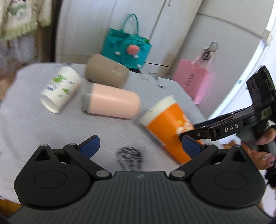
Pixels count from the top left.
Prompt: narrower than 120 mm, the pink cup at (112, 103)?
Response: yes

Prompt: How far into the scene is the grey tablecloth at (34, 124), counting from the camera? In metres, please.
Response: 0.183 m

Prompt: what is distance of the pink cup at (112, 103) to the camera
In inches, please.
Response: 9.5 in

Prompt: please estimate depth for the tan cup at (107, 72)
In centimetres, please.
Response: 29.1 cm

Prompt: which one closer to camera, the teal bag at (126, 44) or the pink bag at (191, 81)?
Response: the teal bag

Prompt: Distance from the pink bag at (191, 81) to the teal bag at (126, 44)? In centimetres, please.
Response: 54.3 cm

